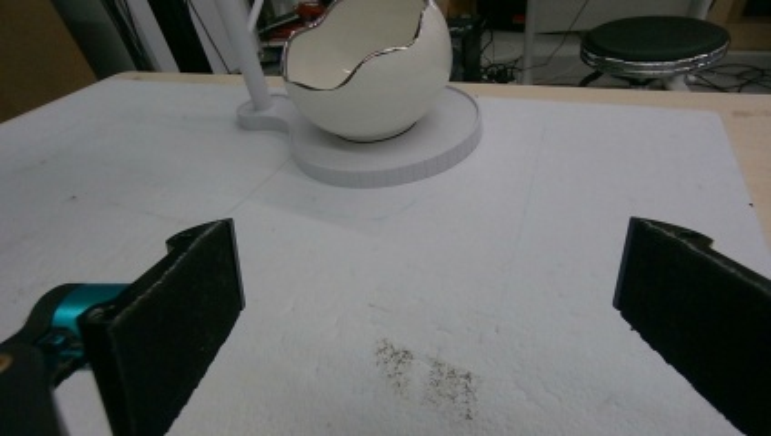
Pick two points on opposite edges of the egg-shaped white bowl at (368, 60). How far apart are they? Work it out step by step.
Actual size ~ 12.9 cm
Opposite edges: (282, 70), (450, 70)
Size in the image = 450 - 282 = 168 px
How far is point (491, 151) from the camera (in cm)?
31.0
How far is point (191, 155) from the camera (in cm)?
37.7
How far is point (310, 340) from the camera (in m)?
0.198
